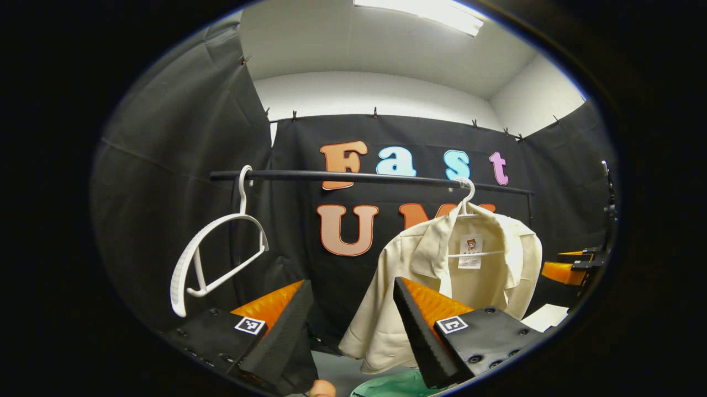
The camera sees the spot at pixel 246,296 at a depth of 0.572 m.
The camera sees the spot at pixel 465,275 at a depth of 0.324 m.
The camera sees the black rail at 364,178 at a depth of 0.314 m.
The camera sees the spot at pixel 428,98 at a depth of 1.409 m.
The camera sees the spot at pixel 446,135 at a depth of 1.069 m.
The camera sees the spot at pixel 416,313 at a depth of 0.078 m.
